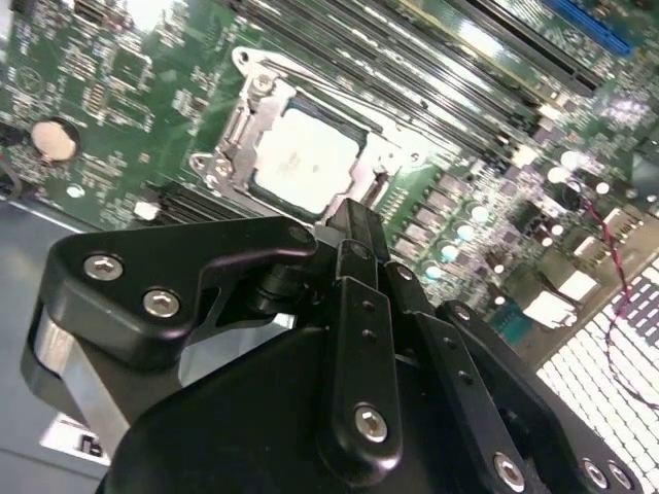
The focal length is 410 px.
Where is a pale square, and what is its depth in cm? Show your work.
Location: (306, 161)
Endpoints: (259, 142), (352, 179)
Span in pixels = √((352 − 259)² + (179 − 142)²) = 100 px
True span ≈ 4.9 cm
Distance = focal length × true span ÷ span in pixels = 410 × 4.9 ÷ 100 = 20.1 cm
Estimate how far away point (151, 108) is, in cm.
19.9
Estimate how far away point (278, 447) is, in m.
0.060
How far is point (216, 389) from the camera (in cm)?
6.5
